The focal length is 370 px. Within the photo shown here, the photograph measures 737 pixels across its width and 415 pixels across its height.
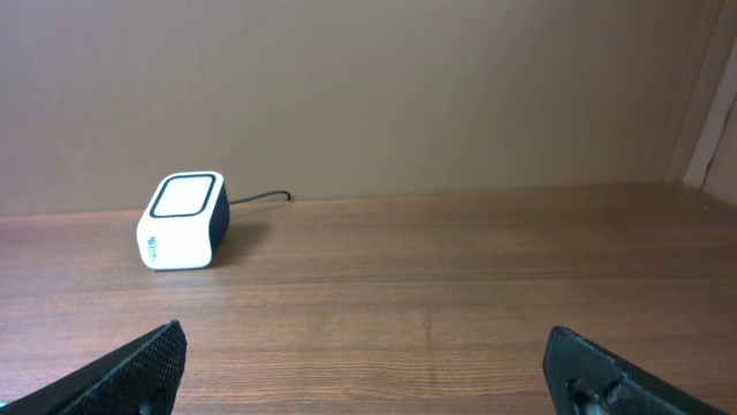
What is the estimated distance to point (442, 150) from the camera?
61.1cm

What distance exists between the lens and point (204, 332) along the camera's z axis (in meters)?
0.366

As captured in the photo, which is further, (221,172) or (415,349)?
(221,172)

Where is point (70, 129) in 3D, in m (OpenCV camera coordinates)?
(-0.469, -0.122, 0.589)

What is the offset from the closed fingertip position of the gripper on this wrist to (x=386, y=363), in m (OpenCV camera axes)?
(0.018, 0.100, 0.225)

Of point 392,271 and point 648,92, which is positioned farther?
point 648,92

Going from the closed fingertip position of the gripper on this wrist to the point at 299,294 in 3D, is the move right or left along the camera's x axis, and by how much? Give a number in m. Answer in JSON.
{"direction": "left", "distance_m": 0.072}

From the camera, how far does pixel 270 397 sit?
0.297 m

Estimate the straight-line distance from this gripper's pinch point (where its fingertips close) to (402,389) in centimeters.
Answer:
23.3

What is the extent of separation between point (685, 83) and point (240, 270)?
0.708m

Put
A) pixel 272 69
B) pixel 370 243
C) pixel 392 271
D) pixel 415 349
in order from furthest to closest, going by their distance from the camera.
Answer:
1. pixel 272 69
2. pixel 370 243
3. pixel 392 271
4. pixel 415 349

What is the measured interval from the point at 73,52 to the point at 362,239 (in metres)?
0.501

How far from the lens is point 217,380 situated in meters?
0.313

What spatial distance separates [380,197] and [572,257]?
0.309 m

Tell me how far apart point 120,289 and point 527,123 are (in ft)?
2.018

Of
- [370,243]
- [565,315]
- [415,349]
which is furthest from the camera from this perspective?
[370,243]

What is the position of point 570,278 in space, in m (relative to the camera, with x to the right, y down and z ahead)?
(0.228, 0.080, 0.413)

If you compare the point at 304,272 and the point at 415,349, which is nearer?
the point at 415,349

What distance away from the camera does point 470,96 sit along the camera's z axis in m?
0.574

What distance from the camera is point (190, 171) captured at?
0.623 meters

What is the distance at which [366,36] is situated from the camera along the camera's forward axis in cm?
53.5

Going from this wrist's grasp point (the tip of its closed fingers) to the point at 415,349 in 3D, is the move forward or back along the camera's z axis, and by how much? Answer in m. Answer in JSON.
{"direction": "forward", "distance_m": 0.238}

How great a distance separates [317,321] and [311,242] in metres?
0.156

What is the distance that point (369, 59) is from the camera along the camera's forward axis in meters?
0.549

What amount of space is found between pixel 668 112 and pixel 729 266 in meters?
0.284

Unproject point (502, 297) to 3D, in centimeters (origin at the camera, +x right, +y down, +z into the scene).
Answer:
(14.4, 9.6, 39.0)

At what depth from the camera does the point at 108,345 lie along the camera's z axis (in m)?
0.357
